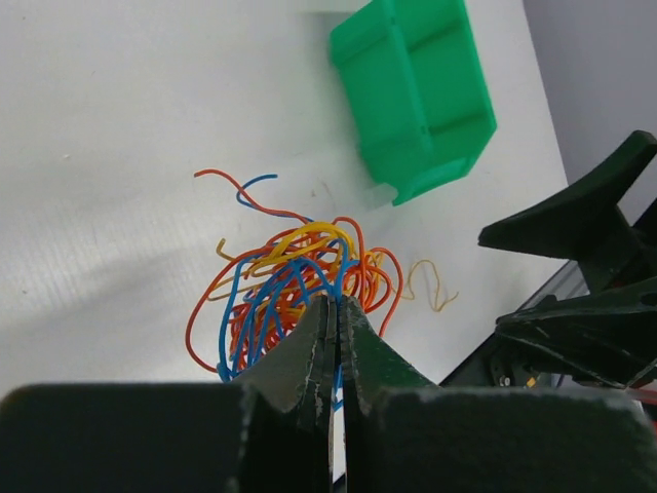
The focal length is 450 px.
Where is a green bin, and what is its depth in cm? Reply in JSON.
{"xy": [406, 61], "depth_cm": 36.2}
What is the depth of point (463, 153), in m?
0.467
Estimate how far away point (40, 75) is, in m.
0.268
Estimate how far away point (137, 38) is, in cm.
30.7
